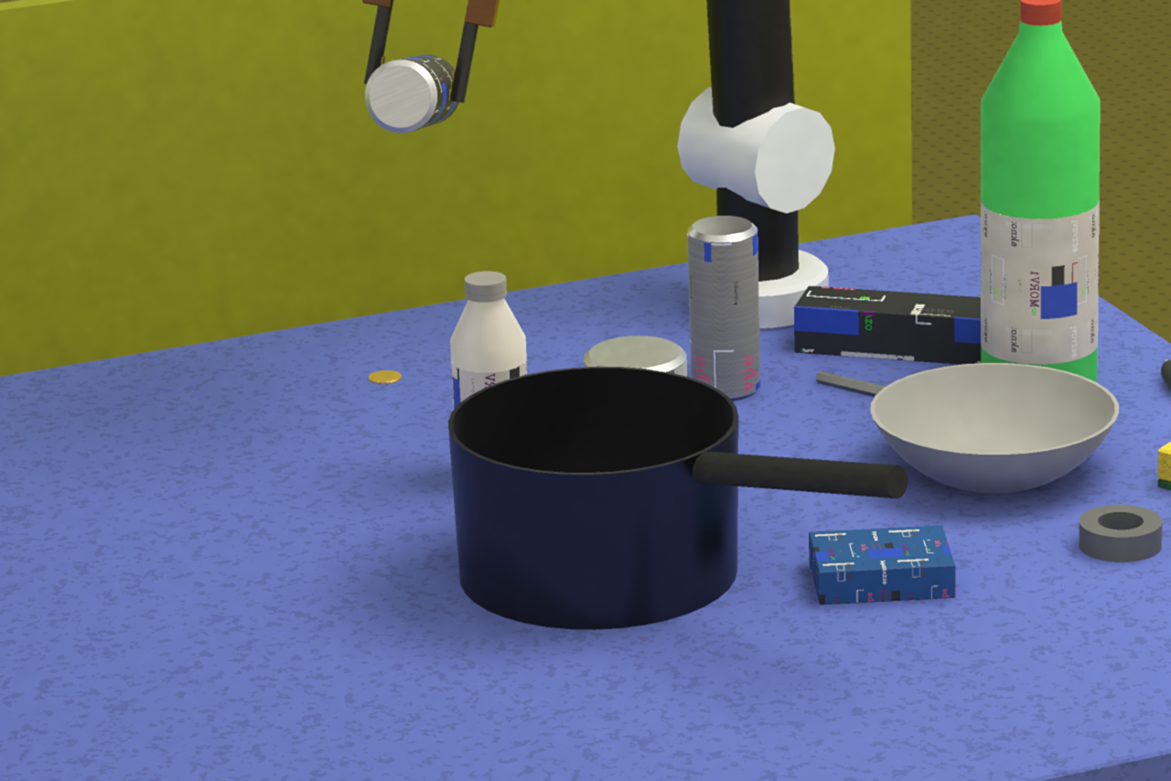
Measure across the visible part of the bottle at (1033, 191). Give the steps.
Real span: about 8.7 cm
Opposite edges: (981, 191), (1099, 191)
Span in pixels = 1099 - 981 = 118 px
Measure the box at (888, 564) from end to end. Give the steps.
Real span: about 9.7 cm
Opposite edges: (811, 568), (953, 561)
Span in pixels = sqrt((953 - 811)^2 + (568 - 561)^2) = 142 px
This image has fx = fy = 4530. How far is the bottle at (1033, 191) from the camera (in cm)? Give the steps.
Distance from the camera = focal length * real span / span in pixels = 4530 * 8.7 / 118 = 334.0 cm
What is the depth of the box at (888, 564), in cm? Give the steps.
Distance from the camera = focal length * real span / span in pixels = 4530 * 9.7 / 142 = 309.4 cm
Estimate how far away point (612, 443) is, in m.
3.220
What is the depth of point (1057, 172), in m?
3.332
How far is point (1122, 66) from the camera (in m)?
6.939
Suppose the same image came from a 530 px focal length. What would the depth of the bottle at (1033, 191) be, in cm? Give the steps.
Distance from the camera = focal length * real span / span in pixels = 530 * 8.7 / 118 = 39.1 cm
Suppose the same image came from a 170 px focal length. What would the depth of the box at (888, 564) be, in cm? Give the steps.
Distance from the camera = focal length * real span / span in pixels = 170 * 9.7 / 142 = 11.6 cm
